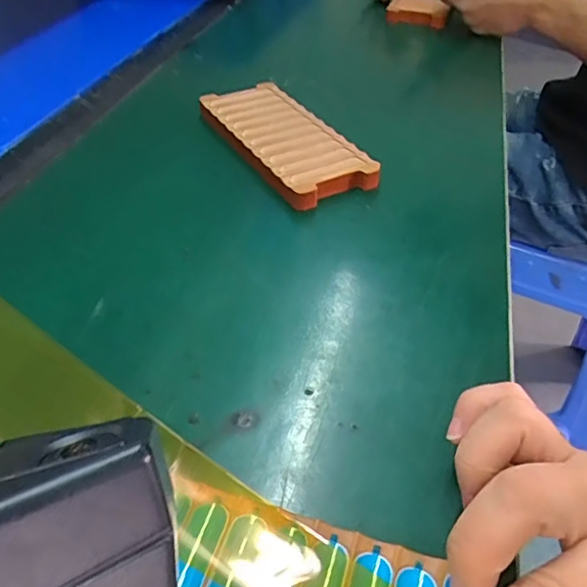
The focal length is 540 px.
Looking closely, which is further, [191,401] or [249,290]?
[249,290]

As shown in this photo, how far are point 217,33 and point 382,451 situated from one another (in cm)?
61.1

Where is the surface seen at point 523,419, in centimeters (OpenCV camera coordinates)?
(8.2, 4.5, 19.4)

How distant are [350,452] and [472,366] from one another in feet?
0.279

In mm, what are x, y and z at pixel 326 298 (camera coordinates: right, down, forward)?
(19, 3, 317)

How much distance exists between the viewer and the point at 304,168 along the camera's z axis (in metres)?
0.398

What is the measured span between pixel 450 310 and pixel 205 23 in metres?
0.544

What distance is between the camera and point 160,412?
0.849ft

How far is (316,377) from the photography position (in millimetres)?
274

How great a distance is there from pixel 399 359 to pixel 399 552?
0.107 m

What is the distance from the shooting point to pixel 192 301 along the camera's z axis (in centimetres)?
32.3

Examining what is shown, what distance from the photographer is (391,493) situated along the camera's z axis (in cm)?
23.1

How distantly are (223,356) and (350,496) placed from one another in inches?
3.88

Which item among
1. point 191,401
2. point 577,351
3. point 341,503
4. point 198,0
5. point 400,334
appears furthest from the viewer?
point 577,351

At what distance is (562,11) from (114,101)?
48.6 cm

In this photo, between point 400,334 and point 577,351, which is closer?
point 400,334

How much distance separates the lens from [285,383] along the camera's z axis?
271 millimetres

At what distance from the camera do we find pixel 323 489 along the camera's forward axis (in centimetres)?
23.2

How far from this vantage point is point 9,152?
437 mm

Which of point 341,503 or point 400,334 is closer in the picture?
point 341,503

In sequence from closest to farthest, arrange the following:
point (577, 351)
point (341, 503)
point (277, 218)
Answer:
1. point (341, 503)
2. point (277, 218)
3. point (577, 351)

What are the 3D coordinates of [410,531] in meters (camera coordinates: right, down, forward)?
(0.047, 0.095, 0.217)

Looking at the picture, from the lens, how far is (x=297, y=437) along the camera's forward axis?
25.0 centimetres
